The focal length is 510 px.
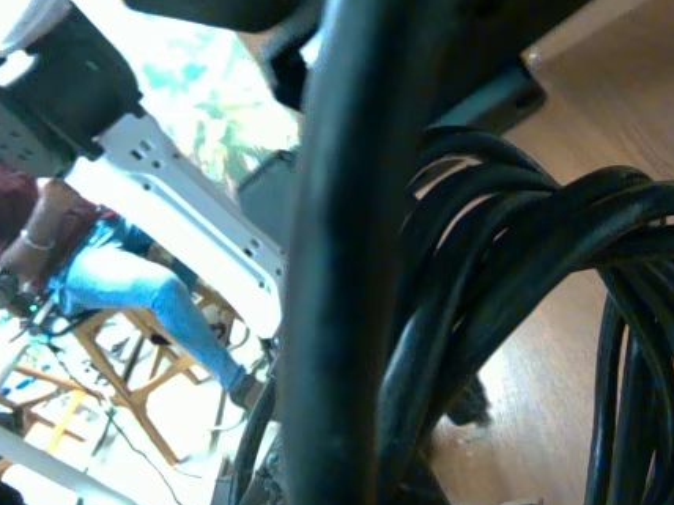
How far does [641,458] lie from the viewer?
120mm

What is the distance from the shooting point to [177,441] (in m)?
2.19

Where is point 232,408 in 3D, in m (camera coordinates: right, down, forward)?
(-0.431, 0.646, 2.137)

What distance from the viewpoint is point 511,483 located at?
39.6 centimetres

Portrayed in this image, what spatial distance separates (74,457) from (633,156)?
2803mm

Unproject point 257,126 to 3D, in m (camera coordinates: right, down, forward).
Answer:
(-0.392, -0.628, 2.571)

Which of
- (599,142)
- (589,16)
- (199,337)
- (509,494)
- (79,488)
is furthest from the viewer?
(199,337)

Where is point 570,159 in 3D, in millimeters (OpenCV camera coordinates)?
(297, -118, 634)

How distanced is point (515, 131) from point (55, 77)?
0.63 metres

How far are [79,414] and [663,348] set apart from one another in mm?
2938

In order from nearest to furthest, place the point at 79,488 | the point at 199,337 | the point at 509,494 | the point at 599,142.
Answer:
the point at 509,494 < the point at 599,142 < the point at 79,488 < the point at 199,337

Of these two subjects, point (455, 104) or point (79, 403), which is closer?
point (455, 104)

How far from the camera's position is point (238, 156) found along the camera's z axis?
2.69 metres

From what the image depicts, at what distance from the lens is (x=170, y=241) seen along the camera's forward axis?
388 millimetres

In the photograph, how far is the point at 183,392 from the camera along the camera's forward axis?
2.44m

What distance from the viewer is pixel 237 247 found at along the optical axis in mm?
392

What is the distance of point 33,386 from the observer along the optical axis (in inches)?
101.55

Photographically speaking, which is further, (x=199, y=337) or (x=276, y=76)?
(x=199, y=337)

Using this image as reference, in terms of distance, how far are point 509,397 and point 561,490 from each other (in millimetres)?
94

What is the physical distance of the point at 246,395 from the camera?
1.97m

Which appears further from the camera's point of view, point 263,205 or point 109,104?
point 109,104

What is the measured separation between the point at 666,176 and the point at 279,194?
0.54 metres

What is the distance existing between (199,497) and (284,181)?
200.7 cm
